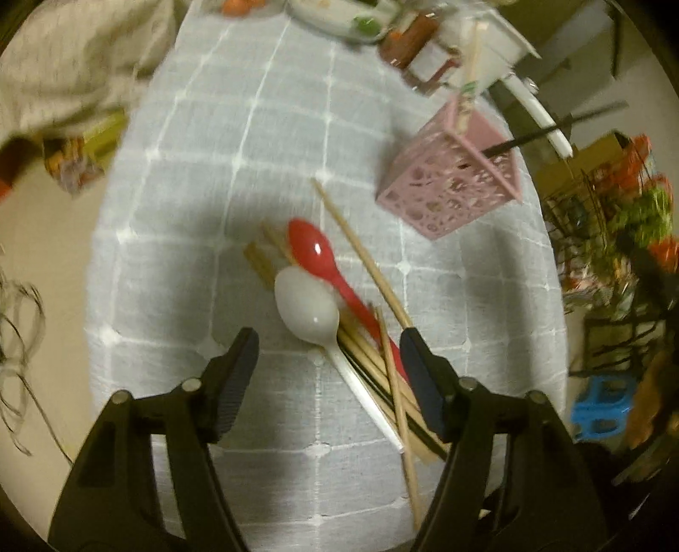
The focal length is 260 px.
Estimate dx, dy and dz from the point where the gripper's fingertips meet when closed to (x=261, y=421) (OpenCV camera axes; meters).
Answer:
(-0.042, 0.063, 0.010)

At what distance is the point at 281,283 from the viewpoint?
16.3 centimetres

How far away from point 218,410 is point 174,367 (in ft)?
0.30

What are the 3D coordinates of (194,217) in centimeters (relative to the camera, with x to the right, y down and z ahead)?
(-9.1, -3.4, 15.9)

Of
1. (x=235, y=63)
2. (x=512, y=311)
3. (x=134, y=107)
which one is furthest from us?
(x=512, y=311)

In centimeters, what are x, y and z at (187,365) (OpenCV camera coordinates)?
(-8.6, 6.0, 13.5)

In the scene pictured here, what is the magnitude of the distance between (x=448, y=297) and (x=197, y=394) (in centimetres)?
21.0

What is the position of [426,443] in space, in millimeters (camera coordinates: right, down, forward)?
(81, 145, 166)

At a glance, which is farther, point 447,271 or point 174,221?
point 447,271

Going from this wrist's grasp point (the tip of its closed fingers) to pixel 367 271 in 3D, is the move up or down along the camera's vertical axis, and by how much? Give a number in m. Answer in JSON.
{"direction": "up", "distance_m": 0.032}

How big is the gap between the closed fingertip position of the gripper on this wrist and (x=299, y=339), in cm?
3.4

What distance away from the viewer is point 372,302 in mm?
188

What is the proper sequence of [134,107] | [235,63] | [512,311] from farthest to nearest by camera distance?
[512,311] > [235,63] > [134,107]

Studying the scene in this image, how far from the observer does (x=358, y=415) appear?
0.16 meters

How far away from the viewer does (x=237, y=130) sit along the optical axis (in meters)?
0.18

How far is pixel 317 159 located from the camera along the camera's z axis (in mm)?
204

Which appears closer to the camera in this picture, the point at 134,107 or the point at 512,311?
the point at 134,107

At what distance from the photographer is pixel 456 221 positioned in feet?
0.62

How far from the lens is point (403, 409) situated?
0.529 feet

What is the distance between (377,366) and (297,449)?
81 millimetres

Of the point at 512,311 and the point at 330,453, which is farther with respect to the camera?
the point at 512,311

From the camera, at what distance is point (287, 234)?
17.9cm

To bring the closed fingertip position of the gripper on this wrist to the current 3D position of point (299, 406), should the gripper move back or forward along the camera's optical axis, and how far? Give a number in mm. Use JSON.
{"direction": "forward", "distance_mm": 20}

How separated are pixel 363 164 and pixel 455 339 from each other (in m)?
0.18

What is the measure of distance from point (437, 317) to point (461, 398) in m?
0.15

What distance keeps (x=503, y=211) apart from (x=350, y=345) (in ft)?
0.92

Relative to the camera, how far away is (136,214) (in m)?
0.14
